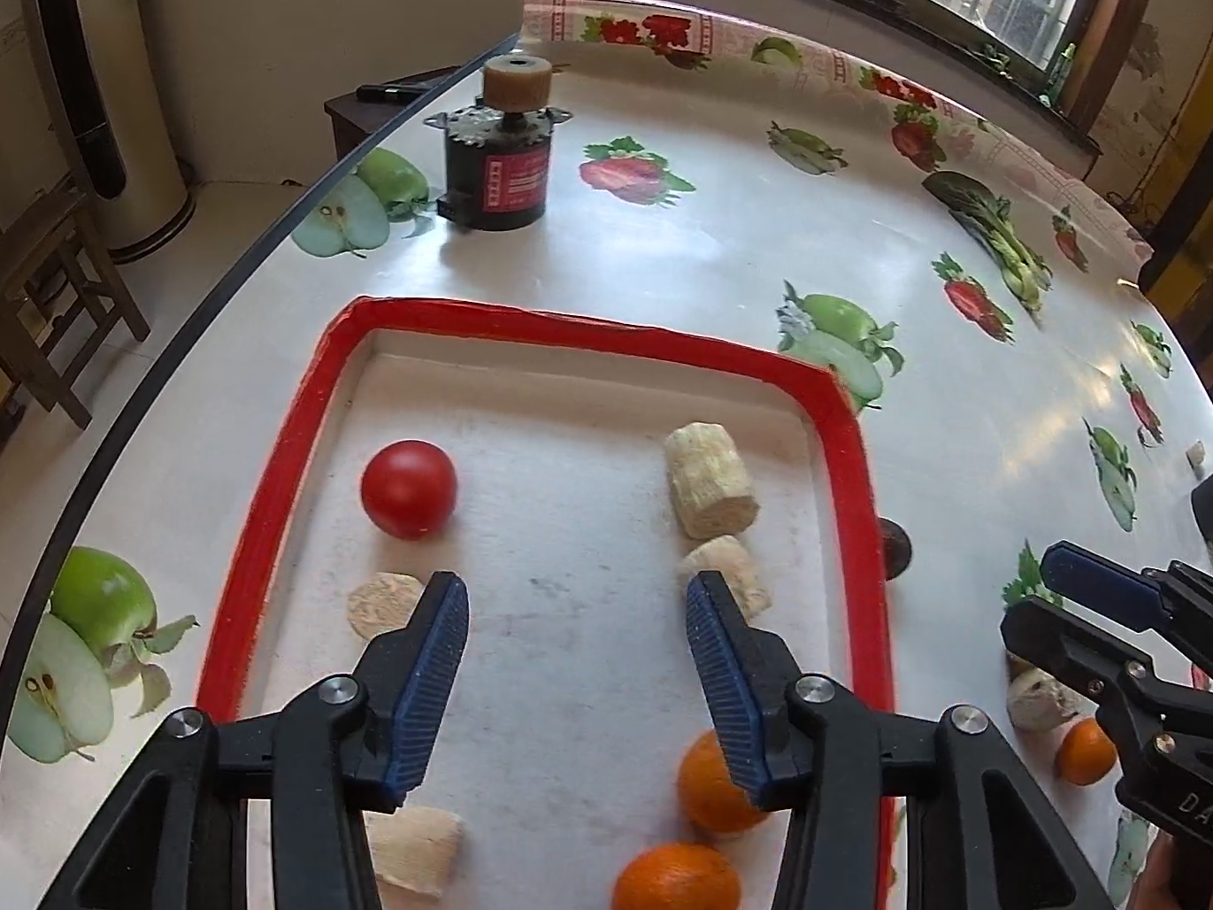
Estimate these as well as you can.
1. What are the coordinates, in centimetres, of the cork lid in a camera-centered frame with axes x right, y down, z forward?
(-2.7, -16.9, 21.3)
